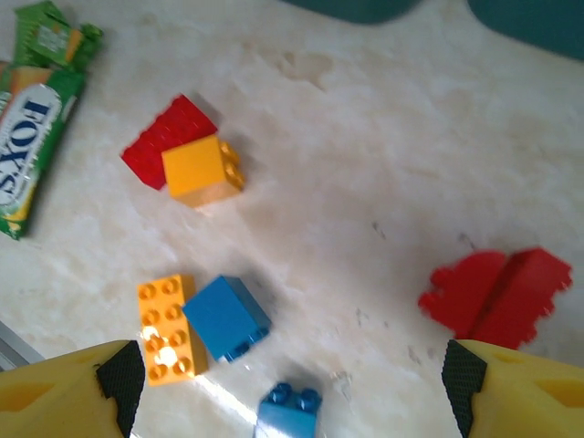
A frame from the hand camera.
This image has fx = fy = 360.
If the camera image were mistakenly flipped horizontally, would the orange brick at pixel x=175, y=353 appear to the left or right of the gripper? right
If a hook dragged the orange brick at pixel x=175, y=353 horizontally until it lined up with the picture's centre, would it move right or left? right
